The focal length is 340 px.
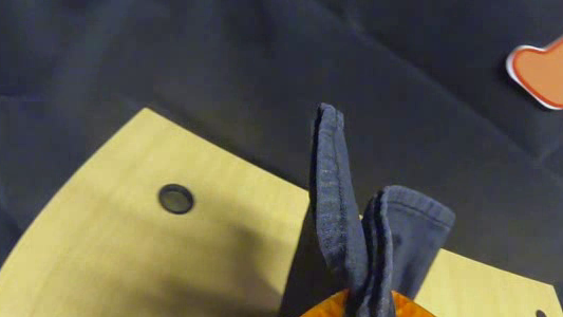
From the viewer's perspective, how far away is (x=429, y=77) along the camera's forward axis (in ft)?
1.252

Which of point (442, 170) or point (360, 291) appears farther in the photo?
point (442, 170)

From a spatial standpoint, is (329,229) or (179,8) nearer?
(329,229)

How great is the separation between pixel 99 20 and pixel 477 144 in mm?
622

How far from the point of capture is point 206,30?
1.427 ft

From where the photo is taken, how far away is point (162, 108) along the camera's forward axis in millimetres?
564

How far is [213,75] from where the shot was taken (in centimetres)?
49.0

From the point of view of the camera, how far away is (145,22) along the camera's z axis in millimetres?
431

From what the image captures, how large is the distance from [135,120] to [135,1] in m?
0.257

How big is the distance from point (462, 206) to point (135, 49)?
0.622 meters

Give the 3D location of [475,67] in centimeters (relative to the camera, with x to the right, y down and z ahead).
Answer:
(23.0, -12.9, 34.6)

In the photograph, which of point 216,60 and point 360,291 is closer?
point 360,291

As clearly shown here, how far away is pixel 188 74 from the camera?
1.636ft

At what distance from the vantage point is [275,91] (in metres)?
0.477

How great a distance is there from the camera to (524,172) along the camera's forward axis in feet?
1.397

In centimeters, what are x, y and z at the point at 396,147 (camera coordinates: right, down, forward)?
(17.1, -1.9, 48.1)

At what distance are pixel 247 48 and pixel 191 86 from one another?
13.0 centimetres
